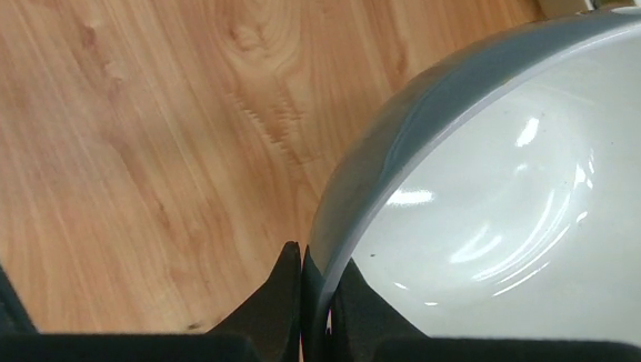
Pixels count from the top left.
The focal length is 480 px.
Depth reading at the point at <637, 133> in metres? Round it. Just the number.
0.16
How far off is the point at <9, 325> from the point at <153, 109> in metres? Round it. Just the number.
0.14
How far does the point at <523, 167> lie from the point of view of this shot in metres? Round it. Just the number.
0.17
